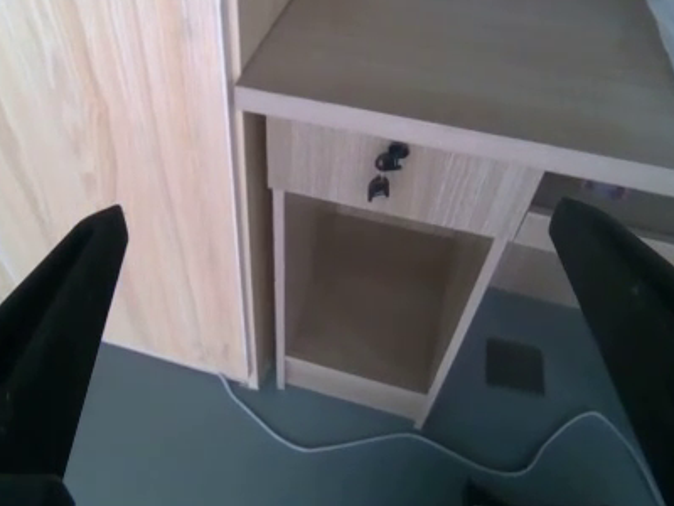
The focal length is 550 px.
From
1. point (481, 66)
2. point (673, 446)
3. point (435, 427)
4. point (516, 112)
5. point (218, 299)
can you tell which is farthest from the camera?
point (435, 427)

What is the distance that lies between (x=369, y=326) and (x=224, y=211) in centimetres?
46.6

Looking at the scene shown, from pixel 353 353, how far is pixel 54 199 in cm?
57.9

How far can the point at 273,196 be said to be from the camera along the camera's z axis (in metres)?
0.77

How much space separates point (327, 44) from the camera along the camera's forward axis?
623 millimetres

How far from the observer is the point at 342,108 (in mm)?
551

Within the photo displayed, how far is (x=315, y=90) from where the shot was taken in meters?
0.56

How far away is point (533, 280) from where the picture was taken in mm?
1243

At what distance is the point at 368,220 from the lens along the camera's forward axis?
122.0 centimetres

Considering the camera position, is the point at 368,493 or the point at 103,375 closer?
the point at 368,493

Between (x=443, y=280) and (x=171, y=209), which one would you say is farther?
(x=443, y=280)

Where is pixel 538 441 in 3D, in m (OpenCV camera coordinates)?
(0.375, 0.356, 1.081)

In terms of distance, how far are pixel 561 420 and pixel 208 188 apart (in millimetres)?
837

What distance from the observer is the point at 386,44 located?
0.63 meters

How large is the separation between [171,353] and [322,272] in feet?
1.11

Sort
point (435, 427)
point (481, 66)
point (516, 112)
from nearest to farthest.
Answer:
point (516, 112) → point (481, 66) → point (435, 427)

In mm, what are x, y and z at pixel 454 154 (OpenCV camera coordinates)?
(118, -99, 575)

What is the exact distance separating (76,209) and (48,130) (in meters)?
0.14

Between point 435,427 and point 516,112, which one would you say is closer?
point 516,112

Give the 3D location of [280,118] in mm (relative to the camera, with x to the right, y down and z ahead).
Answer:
(-61, -141, 586)

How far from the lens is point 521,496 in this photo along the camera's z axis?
1.02 meters

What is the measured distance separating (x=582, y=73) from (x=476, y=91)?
0.13m

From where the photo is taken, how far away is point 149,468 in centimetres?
98.9
